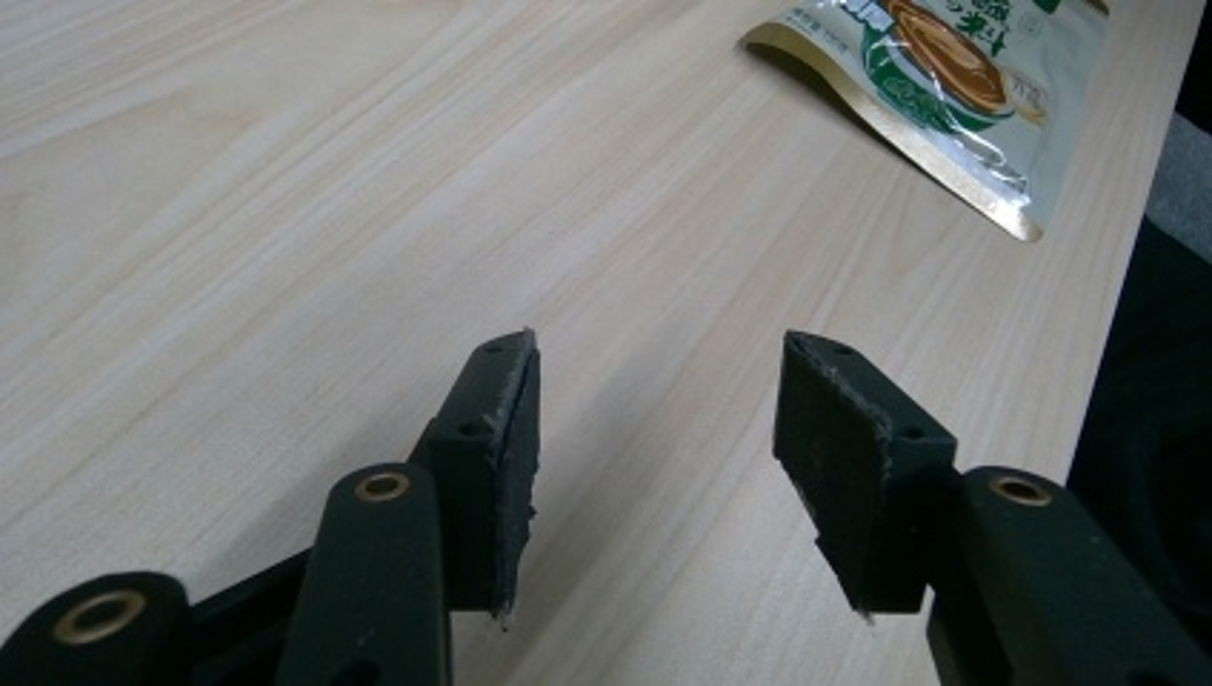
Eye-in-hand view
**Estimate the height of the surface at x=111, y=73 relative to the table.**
Approximately 0 mm

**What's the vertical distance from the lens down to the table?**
Approximately 144 mm

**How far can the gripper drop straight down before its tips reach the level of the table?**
Approximately 42 mm

